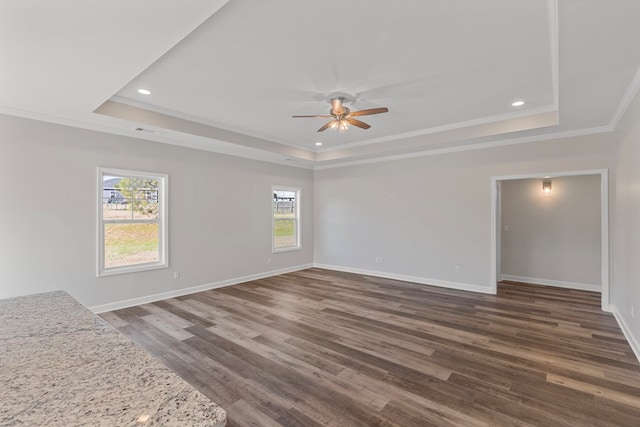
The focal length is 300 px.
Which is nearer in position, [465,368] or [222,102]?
[465,368]

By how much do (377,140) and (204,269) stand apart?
166 inches

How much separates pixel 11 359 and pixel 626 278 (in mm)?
5352

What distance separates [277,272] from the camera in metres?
7.07

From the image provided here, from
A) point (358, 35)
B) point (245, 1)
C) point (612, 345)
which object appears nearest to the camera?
point (245, 1)

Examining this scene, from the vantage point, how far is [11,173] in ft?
12.2

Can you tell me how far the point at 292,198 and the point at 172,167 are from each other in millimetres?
3104

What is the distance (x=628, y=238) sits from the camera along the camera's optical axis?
3449mm

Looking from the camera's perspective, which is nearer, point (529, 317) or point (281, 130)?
point (529, 317)

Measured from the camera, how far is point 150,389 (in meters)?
0.84

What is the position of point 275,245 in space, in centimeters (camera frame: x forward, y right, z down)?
(715, -106, 77)

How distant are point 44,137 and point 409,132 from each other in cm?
552

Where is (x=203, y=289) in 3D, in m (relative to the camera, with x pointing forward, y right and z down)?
(5.65, -2.20, 1.44)

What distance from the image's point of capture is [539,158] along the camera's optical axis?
492 centimetres

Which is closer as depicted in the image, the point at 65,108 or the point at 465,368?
the point at 465,368

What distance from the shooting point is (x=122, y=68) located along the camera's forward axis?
8.78 ft

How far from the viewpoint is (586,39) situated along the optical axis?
2.23m

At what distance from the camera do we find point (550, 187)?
6008 millimetres

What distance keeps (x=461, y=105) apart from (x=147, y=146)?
16.0 feet

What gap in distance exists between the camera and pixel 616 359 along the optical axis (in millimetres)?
2975

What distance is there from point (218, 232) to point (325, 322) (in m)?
3.00

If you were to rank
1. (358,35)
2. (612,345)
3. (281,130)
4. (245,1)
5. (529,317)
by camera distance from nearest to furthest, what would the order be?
(245,1) → (358,35) → (612,345) → (529,317) → (281,130)

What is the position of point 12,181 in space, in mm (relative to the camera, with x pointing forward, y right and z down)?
(3721, -3826, -398)
